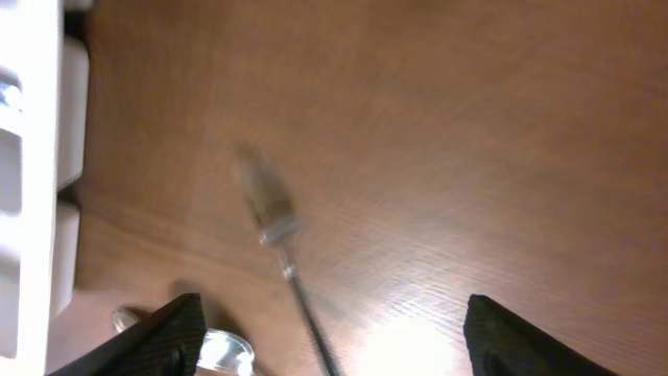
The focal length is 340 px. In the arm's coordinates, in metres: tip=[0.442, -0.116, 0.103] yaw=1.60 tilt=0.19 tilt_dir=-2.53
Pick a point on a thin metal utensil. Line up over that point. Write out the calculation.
Thin metal utensil: pixel (265, 192)
Spot straight below the gripper: (351, 198)
Error right in the picture ≈ -0.051 m
Error up in the picture ≈ 0.000 m
Picture right, in the arm's axes = (cos(yaw), sin(yaw)) = (cos(1.60), sin(1.60)) = (-0.029, 1.000)
Picture up, in the arm's axes = (-sin(yaw), cos(yaw)) = (-1.000, -0.029)
Move = error right × picture right + error up × picture up = -0.051 × (-0.029, 1.000) + 0.000 × (-1.000, -0.029) = (0.001, -0.051) m
Goal = tip + move = (0.442, -0.116) + (0.001, -0.051) = (0.443, -0.167) m
Distance to move = √(0.001² + (-0.051)²) = 0.051 m
Already lined up (within 0.02 m)? 0.051 ≥ 0.02, so no
